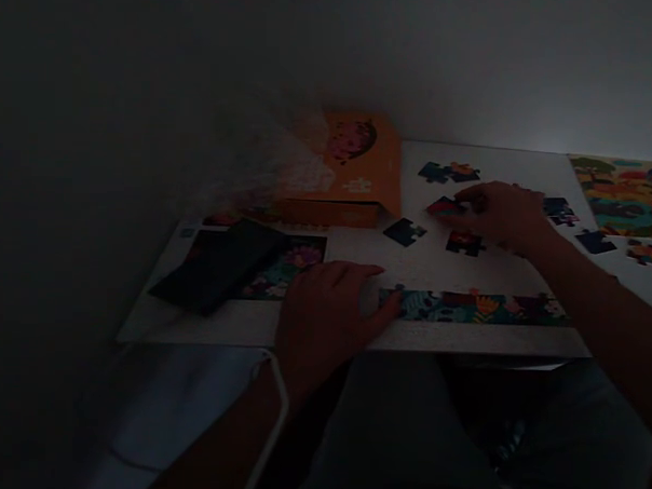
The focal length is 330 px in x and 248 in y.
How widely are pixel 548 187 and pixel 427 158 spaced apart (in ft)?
0.66

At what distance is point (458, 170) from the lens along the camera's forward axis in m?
0.50

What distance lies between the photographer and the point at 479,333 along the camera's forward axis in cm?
33.4

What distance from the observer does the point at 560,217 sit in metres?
0.43

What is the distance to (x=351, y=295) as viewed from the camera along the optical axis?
12.61 inches

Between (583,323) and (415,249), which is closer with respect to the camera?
(583,323)

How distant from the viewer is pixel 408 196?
46.5 centimetres

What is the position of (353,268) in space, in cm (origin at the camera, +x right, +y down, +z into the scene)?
(2.9, 3.2, 34.3)

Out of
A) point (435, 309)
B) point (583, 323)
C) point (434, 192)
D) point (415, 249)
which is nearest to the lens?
point (583, 323)

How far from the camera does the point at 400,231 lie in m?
0.43

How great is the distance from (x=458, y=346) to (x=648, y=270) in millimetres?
307

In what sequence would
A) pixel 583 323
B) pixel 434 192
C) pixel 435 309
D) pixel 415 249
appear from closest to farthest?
1. pixel 583 323
2. pixel 435 309
3. pixel 415 249
4. pixel 434 192

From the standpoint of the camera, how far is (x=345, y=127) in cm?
46.7

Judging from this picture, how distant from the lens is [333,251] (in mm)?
419

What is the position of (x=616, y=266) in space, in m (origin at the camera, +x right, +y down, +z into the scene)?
(0.386, 0.037, 0.376)

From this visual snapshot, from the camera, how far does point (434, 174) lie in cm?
49.6

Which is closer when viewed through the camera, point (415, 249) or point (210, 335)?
point (210, 335)

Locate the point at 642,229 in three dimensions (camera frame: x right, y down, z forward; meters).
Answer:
(0.463, -0.032, 0.409)

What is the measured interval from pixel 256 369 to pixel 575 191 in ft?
1.78

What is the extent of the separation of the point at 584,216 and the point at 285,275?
43.5 cm

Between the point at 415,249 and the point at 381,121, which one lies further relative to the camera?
the point at 381,121

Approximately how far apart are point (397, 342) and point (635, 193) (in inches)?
19.75

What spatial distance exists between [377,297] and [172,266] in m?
0.23
